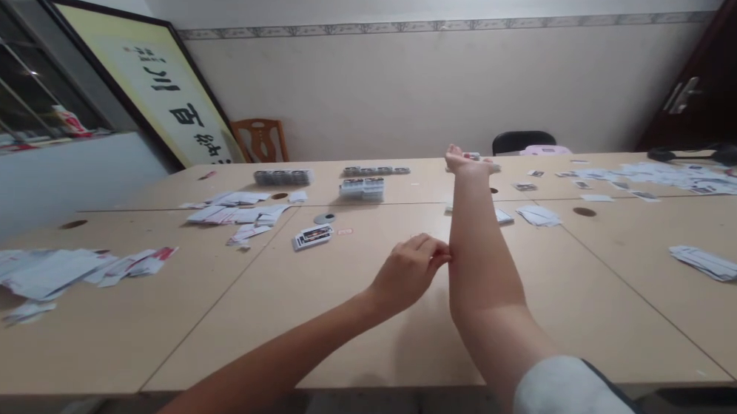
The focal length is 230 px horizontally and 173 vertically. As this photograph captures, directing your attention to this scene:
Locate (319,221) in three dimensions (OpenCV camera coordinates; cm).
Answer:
(-13.1, 4.9, 69.3)

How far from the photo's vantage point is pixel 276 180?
96.9 cm

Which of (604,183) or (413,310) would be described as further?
(604,183)

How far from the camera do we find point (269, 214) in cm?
74.8

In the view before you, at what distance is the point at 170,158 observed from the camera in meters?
1.85

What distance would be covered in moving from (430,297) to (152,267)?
603 mm

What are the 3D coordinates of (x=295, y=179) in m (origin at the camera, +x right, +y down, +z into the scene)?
(-0.268, -0.144, 0.942)

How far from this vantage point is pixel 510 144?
1.43 metres

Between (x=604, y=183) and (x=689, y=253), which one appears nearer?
(x=689, y=253)

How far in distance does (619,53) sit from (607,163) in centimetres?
140.5

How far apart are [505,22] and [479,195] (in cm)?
204.9

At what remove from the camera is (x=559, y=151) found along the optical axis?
1340 mm

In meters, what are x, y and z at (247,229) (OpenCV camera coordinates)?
(-0.312, 0.074, 0.695)

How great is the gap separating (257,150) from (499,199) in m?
2.42

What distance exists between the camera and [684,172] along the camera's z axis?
0.70 m

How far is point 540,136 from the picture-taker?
1422 mm

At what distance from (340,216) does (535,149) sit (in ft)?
5.06

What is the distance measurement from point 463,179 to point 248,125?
2441mm

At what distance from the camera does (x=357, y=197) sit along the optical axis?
2.470ft

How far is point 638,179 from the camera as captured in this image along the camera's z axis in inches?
27.17
